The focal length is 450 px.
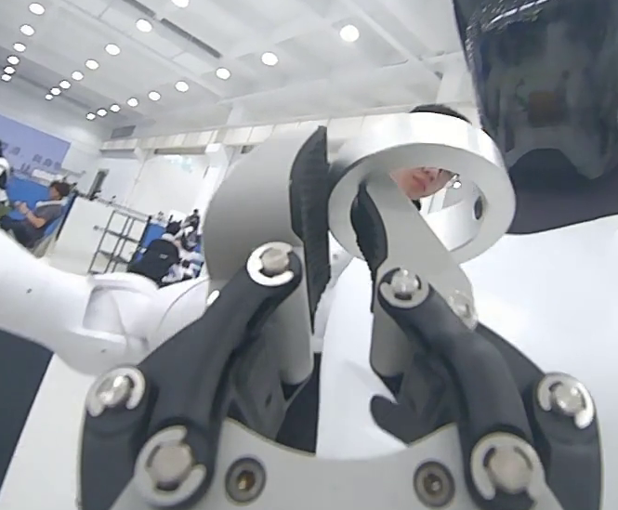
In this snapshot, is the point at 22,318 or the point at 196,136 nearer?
the point at 22,318

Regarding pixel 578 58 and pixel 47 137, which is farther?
pixel 47 137

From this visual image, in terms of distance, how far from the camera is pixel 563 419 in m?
0.072

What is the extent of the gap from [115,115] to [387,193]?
828.1 cm

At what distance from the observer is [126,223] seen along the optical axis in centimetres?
625.3

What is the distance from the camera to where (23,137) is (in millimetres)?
6464

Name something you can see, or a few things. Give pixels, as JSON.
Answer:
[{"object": "metal ring", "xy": [422, 179]}]

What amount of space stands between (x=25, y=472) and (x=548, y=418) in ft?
8.311

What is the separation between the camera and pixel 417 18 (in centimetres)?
444.3

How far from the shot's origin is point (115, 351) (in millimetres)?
572

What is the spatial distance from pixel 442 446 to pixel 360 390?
273 mm

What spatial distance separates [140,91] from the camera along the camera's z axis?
7365mm

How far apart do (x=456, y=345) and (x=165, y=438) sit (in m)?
0.048

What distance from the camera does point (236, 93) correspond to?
728.7cm

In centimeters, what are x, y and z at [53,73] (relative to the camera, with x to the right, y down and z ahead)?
(-414.4, -287.4, 688.7)

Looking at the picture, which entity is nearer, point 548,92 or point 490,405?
point 490,405

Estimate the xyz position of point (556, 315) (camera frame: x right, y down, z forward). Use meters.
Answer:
(0.146, 0.037, 0.263)

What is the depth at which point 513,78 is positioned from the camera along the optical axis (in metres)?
0.348
